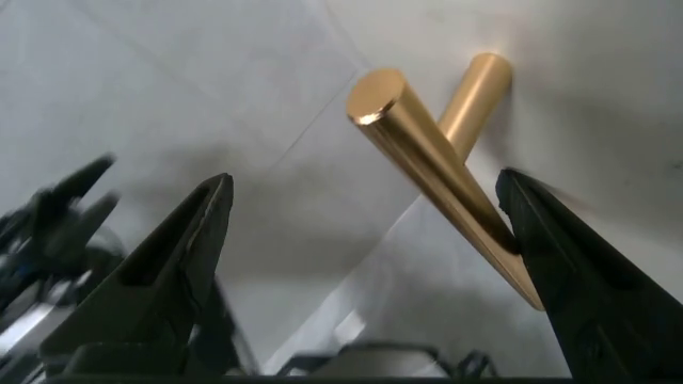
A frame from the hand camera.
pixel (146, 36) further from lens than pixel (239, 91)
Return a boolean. False
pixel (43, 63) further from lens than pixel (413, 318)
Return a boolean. False
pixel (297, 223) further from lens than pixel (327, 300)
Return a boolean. False
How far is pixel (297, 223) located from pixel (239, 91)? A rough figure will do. 31 cm
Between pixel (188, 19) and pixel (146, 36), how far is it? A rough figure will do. 6 cm
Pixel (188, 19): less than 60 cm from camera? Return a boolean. True
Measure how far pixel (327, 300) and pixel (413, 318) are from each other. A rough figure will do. 26 cm
